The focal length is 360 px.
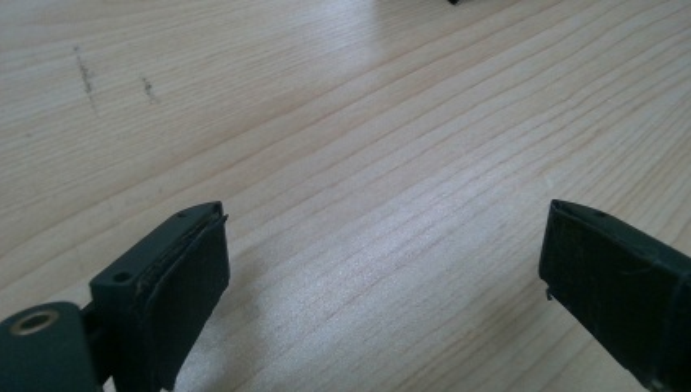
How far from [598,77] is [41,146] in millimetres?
231

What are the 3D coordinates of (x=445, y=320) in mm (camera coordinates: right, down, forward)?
(31, 38, 108)

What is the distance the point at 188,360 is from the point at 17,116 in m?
0.119

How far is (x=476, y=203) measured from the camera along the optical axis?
0.127 metres

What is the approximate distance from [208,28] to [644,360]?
188mm

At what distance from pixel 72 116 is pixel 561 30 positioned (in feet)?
0.722

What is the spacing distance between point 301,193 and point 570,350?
0.098 metres

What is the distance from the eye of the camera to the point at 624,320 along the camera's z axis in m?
0.069

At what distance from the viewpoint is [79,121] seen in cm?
13.7

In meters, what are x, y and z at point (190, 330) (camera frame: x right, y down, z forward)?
(-0.033, 0.028, 0.074)

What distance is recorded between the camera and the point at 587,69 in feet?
0.524

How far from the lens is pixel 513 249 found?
0.392 ft

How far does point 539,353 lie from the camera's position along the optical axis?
0.344 ft

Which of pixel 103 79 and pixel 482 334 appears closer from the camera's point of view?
pixel 482 334

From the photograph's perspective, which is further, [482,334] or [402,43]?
[402,43]

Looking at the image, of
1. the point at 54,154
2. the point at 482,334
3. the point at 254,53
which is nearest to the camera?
the point at 482,334

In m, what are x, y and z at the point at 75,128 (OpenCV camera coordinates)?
(-0.104, -0.026, 0.136)

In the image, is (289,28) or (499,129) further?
(289,28)

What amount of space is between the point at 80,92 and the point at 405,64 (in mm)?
137

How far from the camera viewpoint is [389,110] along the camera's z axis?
0.476 ft

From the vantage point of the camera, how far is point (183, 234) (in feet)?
0.240

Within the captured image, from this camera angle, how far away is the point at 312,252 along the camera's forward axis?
0.383 ft

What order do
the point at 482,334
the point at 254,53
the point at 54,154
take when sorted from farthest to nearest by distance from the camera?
the point at 254,53, the point at 54,154, the point at 482,334
